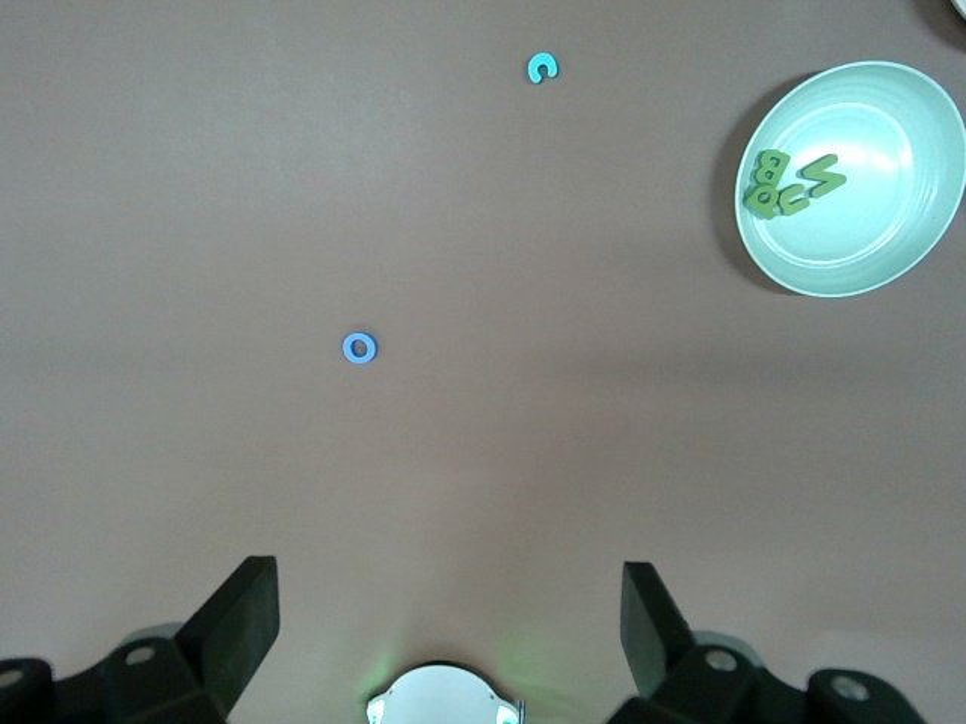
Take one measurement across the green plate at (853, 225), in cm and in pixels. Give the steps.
True size ≈ 19.9 cm
Edges: (849, 64), (849, 296)
Size in the image = 296 − 64 = 232 px
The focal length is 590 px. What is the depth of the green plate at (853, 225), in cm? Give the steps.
Depth = focal length × true size / size in the image = 590 × 19.9 / 232 = 50.6 cm
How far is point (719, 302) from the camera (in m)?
0.570
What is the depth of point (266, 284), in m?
0.578
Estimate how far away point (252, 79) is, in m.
0.523
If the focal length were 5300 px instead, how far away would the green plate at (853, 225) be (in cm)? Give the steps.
Depth = focal length × true size / size in the image = 5300 × 19.9 / 232 = 454.6 cm
